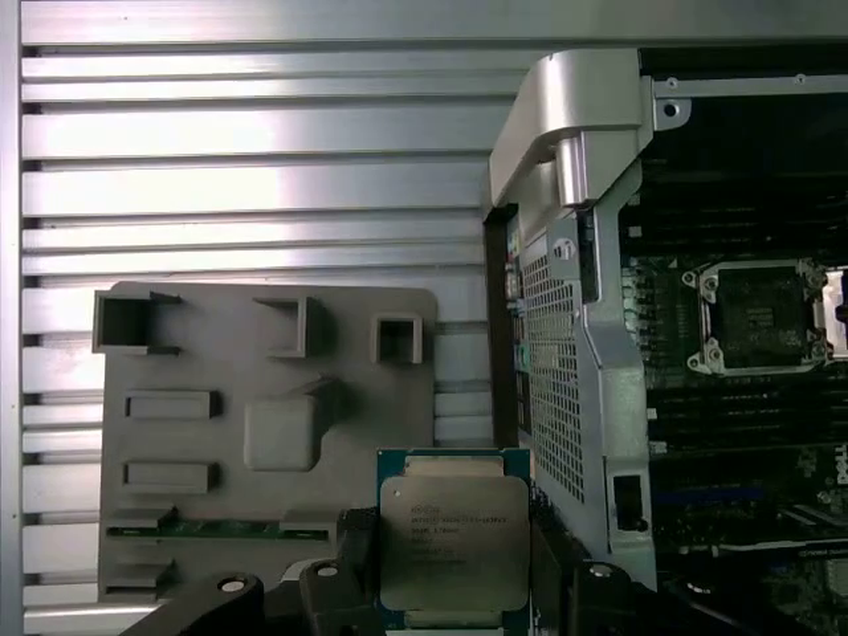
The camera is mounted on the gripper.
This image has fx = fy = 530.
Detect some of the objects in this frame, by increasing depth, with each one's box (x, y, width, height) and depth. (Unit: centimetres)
computer motherboard: [506, 97, 342, 538]; 34.5 cm
gray plastic tray: [94, 282, 343, 318]; 34.8 cm

